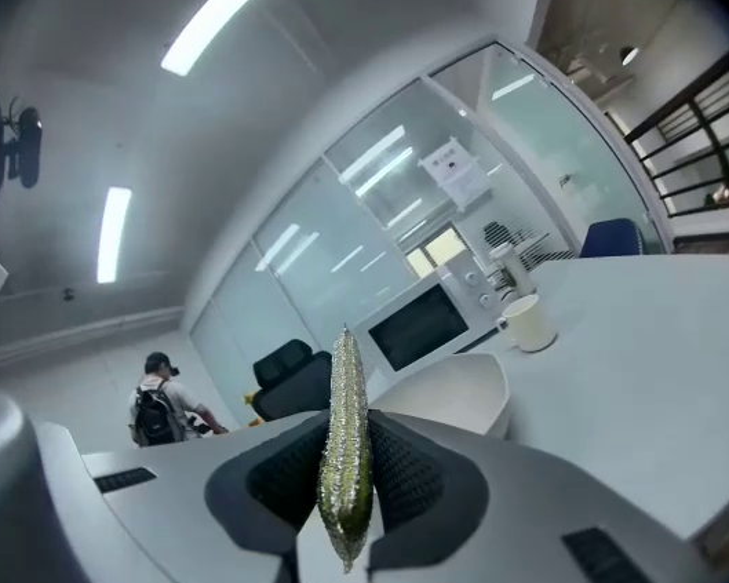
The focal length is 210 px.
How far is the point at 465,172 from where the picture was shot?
4.440 ft

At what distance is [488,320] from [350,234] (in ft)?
4.47

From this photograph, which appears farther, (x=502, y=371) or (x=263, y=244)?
(x=263, y=244)

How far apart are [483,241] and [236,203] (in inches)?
99.65

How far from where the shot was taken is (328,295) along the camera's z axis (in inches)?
72.25

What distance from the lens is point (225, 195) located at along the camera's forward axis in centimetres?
196.5

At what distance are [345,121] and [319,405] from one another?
87.38 inches

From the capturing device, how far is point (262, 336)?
7.153 ft

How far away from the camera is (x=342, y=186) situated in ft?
5.54

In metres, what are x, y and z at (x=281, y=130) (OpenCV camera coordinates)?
(-0.804, -1.645, 1.747)

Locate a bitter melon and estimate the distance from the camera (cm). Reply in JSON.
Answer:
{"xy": [347, 427], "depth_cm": 7.8}

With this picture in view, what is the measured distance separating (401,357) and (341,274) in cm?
122.9

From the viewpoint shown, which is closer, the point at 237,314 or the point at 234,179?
the point at 234,179

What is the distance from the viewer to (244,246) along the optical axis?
2125 millimetres

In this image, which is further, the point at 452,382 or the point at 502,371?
the point at 452,382

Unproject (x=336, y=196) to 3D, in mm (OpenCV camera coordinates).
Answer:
(-229, -821, 1716)

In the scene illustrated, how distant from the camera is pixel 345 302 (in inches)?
70.25

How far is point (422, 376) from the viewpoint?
1.422 ft
